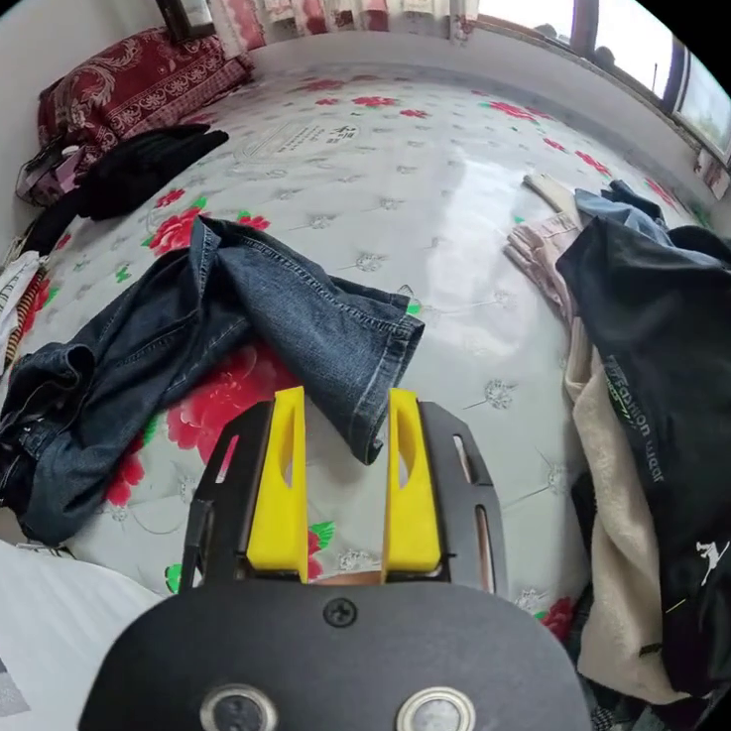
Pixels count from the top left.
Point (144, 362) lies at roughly 317mm from the camera.
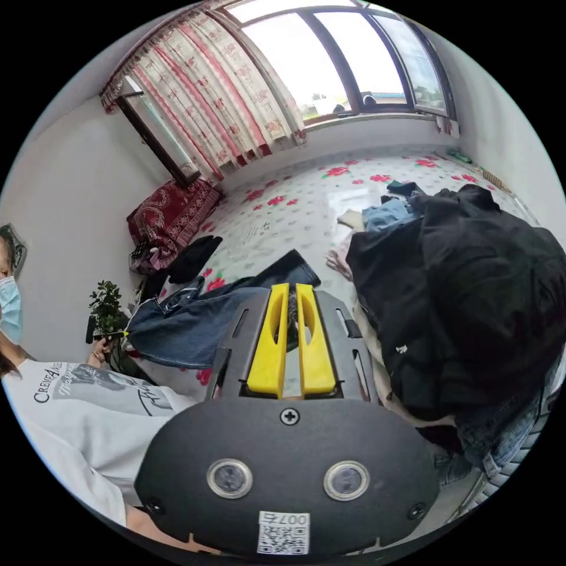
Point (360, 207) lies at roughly 821mm from the camera.
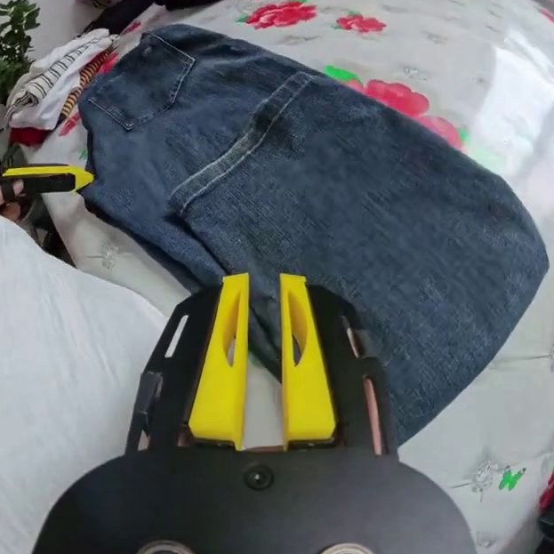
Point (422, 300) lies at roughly 208mm from the camera.
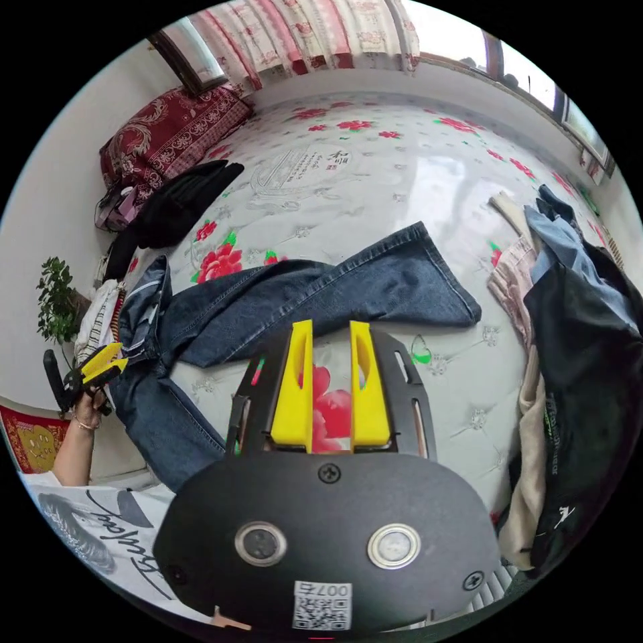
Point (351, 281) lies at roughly 339mm from the camera.
